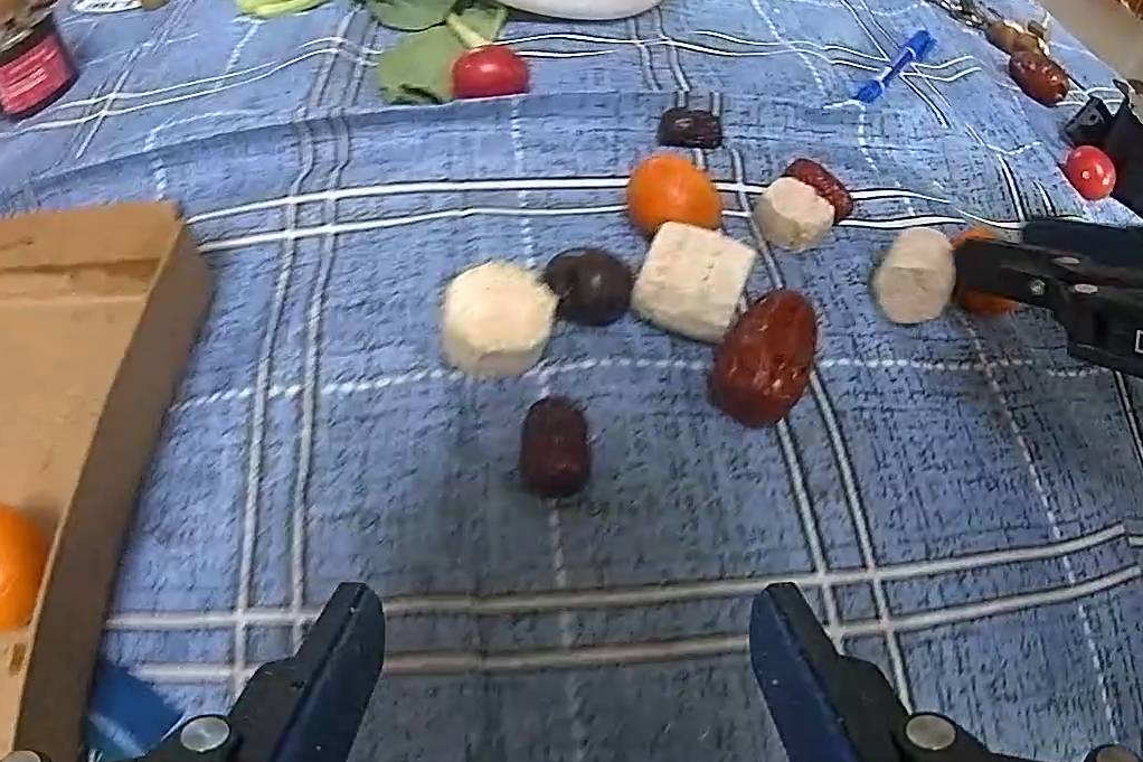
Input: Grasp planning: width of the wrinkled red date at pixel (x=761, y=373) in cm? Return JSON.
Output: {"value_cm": 2.7}
